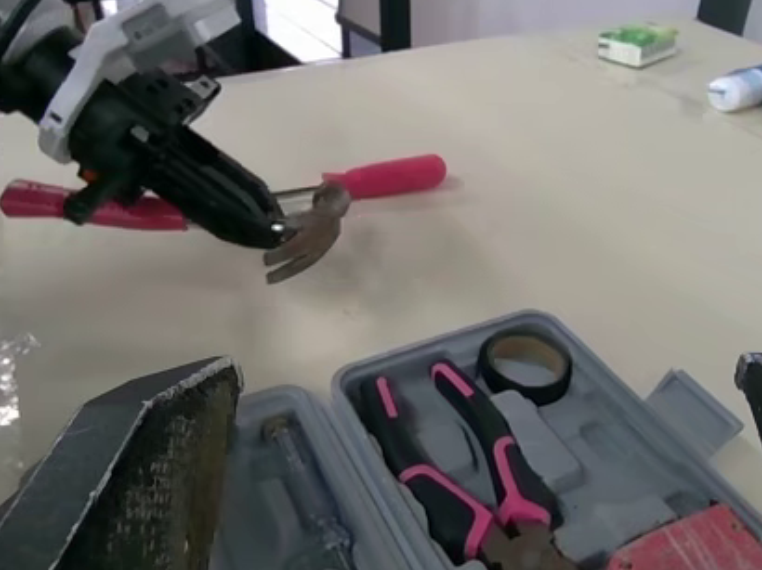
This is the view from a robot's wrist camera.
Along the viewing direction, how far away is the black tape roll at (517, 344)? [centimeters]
35.3 cm
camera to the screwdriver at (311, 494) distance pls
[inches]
11.4 in
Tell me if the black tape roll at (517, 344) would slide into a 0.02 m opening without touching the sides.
No
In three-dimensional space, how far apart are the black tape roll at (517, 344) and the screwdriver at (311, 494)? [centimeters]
12.6 cm
